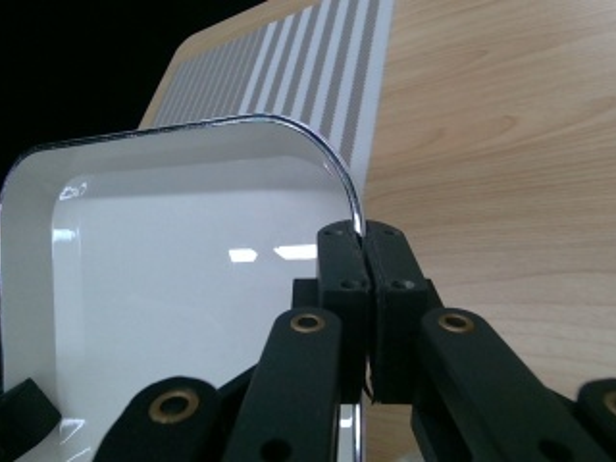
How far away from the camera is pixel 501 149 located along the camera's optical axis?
23.3 centimetres

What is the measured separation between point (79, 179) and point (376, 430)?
183 millimetres

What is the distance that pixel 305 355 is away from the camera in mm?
62

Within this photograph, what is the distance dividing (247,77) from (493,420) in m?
0.424

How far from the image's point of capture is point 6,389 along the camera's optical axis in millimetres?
165

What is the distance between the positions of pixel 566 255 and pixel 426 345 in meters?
0.158

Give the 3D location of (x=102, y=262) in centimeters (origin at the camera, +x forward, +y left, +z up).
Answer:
(18.7, 9.0, -1.4)

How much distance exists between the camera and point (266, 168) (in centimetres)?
16.8

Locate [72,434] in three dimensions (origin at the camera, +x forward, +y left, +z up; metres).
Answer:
(0.181, 0.101, -0.087)

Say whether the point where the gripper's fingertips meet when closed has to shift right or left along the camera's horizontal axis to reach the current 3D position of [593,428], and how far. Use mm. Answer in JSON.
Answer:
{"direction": "right", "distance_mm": 22}

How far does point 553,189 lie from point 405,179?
0.083 m

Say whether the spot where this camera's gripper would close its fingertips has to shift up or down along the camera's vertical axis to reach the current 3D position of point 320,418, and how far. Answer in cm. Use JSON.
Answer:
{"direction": "down", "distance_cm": 1.6}

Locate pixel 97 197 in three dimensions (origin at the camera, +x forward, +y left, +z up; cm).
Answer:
(19.3, 9.6, 1.5)

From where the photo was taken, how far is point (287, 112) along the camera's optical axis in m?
0.358

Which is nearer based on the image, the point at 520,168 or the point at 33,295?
the point at 33,295

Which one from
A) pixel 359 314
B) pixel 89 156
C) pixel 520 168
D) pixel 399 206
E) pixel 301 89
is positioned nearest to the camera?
pixel 359 314

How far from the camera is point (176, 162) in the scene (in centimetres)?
17.9

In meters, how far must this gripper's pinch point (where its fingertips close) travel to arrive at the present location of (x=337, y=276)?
0.031

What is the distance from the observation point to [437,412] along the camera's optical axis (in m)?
0.070

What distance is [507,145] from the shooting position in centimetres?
23.3

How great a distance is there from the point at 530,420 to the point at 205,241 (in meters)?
0.146

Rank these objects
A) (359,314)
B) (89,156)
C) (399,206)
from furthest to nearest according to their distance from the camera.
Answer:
(399,206), (89,156), (359,314)

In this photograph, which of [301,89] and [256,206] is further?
[301,89]

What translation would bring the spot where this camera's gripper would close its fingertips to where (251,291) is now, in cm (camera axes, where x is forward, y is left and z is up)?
(5.3, 3.5, -1.7)

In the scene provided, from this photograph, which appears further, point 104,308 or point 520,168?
point 520,168

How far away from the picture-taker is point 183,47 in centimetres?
55.3

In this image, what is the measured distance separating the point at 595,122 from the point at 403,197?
10.7cm
